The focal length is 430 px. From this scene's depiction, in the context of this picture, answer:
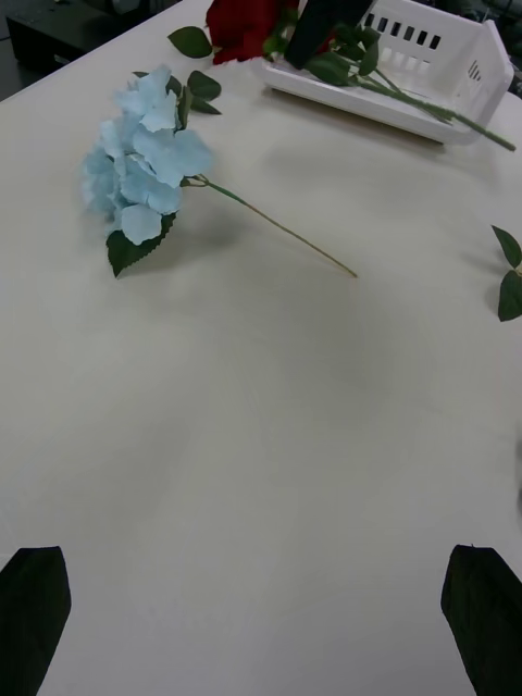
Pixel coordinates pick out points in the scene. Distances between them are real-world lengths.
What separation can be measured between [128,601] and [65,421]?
12.6cm

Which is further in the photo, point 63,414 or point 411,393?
point 411,393

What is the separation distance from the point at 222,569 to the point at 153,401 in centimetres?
12.6

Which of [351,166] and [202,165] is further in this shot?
[351,166]

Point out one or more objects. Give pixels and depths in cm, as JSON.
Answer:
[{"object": "blue flower", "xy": [141, 163], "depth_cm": 34.3}]

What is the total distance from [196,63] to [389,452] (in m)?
0.67

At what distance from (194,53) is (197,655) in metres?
0.80

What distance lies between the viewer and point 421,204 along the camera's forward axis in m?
0.56

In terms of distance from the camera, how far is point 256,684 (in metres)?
0.23

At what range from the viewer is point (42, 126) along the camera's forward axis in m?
0.50

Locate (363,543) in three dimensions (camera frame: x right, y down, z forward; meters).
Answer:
(0.072, 0.133, 0.290)

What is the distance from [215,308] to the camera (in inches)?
15.23

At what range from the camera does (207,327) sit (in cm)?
37.2

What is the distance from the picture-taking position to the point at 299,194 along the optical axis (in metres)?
0.52

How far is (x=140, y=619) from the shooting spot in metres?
0.24

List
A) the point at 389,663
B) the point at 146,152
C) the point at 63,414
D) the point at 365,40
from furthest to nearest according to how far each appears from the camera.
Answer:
the point at 365,40
the point at 146,152
the point at 63,414
the point at 389,663

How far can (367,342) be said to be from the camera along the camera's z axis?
0.40 metres

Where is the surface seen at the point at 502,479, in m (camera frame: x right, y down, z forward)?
(0.197, 0.106, 0.341)
